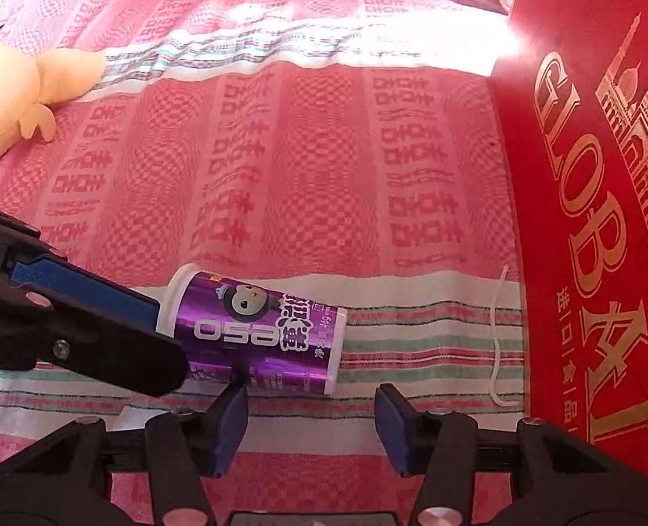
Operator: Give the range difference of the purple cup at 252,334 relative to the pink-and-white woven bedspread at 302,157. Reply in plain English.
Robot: Just about -117 mm.
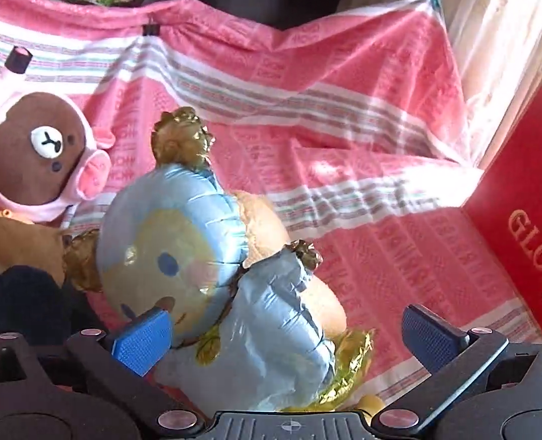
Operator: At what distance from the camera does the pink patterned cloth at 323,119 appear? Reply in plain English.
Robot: Estimated at 594 mm.
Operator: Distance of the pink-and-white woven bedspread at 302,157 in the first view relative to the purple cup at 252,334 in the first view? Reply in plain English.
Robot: It's about 144 mm.
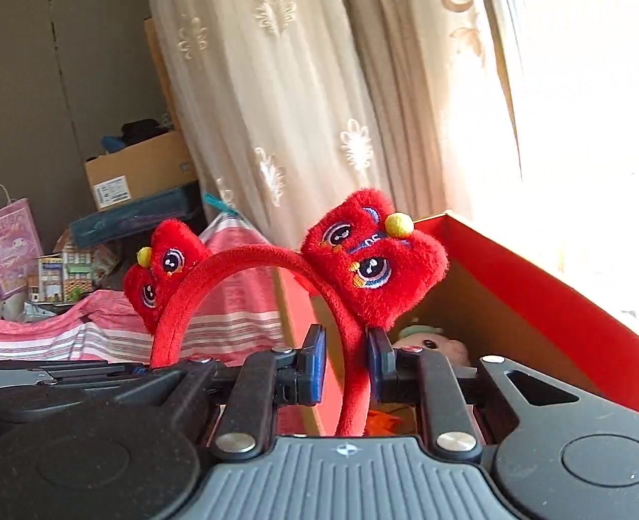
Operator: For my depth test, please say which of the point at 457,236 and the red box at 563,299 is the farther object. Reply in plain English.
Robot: I'd go with the point at 457,236.
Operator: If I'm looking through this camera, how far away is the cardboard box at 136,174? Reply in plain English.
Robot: Looks like 747 mm.
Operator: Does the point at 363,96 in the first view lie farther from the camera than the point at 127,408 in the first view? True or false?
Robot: True.
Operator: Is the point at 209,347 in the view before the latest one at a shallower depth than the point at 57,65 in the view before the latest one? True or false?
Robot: True.
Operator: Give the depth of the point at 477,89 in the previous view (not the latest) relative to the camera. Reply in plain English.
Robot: Somewhere near 594 mm.
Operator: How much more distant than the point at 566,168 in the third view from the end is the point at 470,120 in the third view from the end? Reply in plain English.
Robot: Around 94 mm, I think.
